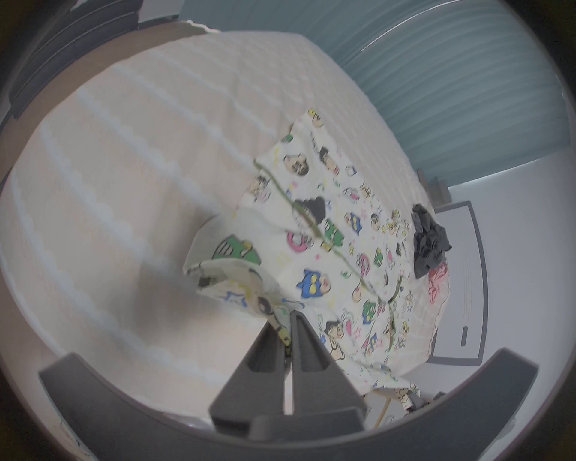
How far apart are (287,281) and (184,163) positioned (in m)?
0.179

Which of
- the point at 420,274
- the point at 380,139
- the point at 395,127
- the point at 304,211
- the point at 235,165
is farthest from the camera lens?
the point at 395,127

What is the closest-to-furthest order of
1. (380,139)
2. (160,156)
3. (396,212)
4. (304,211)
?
(160,156) < (304,211) < (396,212) < (380,139)

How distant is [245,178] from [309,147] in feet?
0.429

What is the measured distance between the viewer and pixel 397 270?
1.252 ft

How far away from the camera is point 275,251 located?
17.2 cm

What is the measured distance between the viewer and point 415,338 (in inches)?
18.91

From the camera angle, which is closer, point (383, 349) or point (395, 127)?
point (383, 349)

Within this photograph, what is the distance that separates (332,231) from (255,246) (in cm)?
12.8

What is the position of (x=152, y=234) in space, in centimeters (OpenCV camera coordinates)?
(-12.7, 0.3, 11.6)

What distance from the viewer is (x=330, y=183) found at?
0.279 metres

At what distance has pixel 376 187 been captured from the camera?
41.8cm

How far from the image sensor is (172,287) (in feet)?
0.381

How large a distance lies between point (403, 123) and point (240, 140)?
1585 millimetres

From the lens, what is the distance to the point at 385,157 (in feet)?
1.843

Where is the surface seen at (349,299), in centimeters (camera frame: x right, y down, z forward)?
(10.5, 11.8, 24.1)

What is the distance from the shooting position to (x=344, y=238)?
253 millimetres

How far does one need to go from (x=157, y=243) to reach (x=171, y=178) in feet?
0.226

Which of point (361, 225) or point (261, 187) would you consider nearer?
point (261, 187)

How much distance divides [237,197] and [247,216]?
0.026 meters

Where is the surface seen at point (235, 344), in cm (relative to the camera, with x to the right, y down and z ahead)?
(-5.3, 11.5, 13.1)

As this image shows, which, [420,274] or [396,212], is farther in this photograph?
[420,274]

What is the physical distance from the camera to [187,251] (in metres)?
0.129
